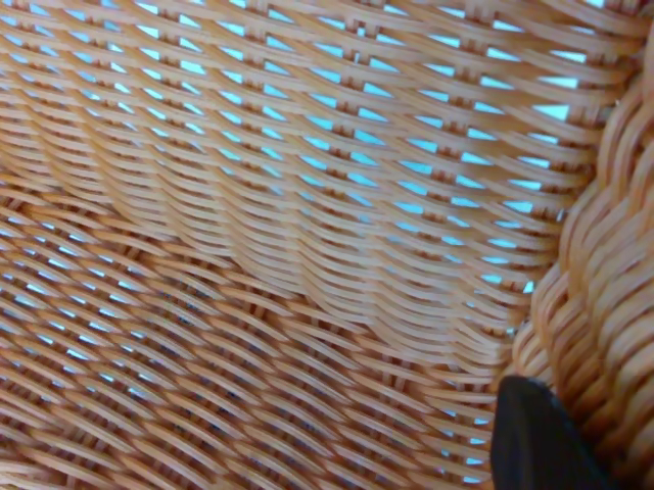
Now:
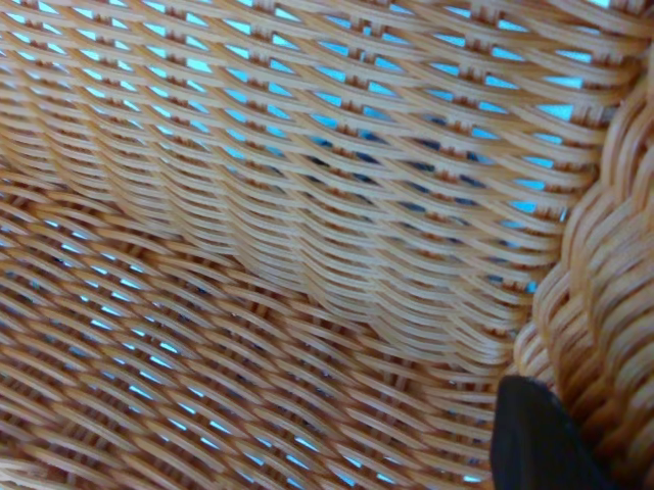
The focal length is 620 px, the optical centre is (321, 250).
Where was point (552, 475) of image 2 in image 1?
on the gripper
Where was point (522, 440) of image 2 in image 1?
on the gripper
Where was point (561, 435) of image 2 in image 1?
on the gripper
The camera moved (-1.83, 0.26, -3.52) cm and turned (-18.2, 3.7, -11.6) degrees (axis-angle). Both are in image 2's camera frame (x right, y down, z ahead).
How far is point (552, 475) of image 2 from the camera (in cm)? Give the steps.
In image 1: it moves with the camera, so can't triangulate
Depth ≈ 8.9 cm
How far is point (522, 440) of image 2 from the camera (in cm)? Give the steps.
In image 1: it moves with the camera, so can't triangulate
Depth ≈ 10.0 cm
